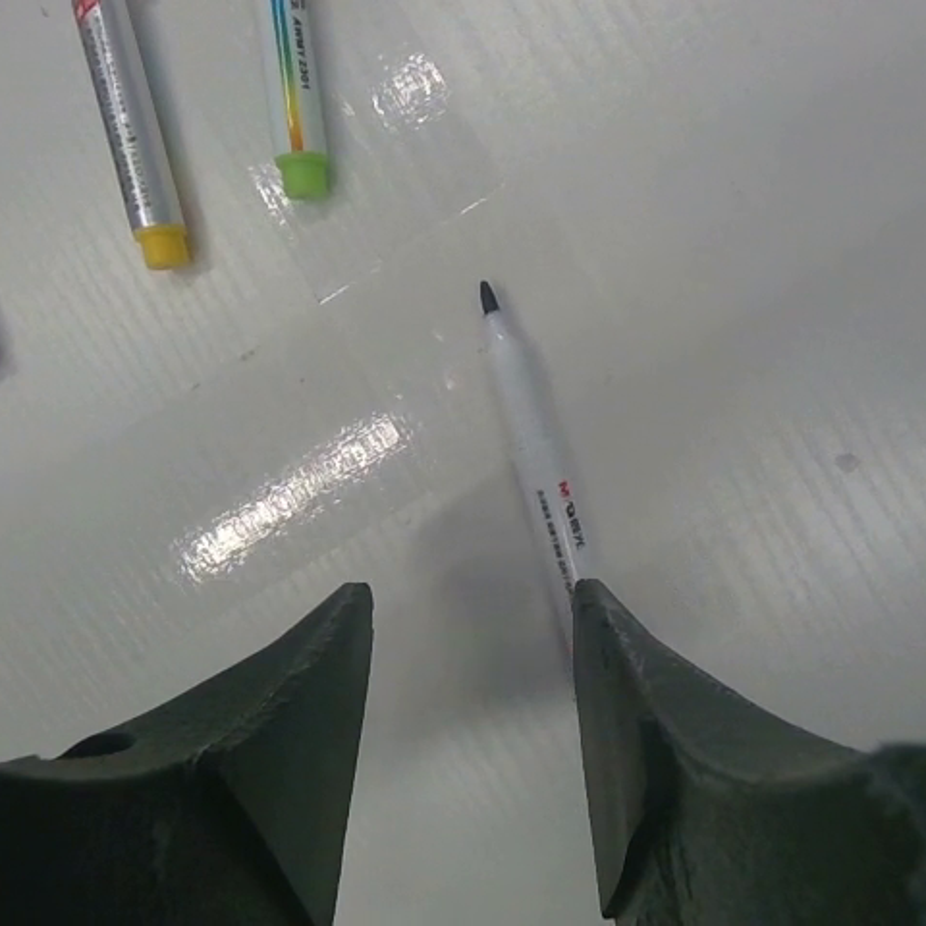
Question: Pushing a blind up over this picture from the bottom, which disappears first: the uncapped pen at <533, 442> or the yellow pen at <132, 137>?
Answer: The uncapped pen

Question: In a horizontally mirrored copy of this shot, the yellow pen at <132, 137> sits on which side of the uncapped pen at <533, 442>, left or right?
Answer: Right

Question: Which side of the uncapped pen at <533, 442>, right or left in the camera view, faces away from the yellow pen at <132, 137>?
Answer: Right

